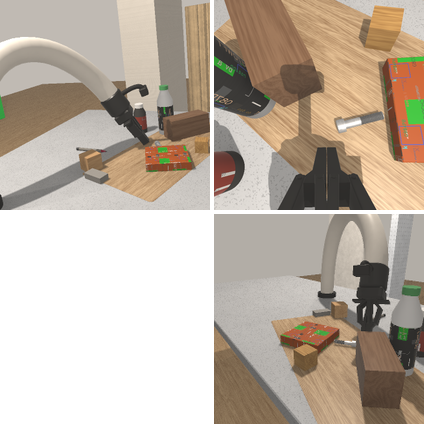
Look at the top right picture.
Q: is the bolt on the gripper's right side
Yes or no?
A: Yes
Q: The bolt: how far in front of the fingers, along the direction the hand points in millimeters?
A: 10
